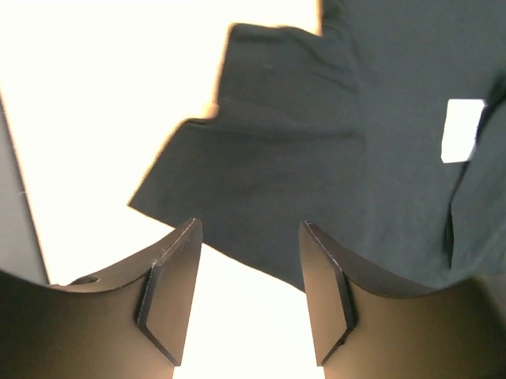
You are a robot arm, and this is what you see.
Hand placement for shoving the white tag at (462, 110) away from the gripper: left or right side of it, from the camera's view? left
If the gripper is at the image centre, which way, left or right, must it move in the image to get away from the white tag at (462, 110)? left
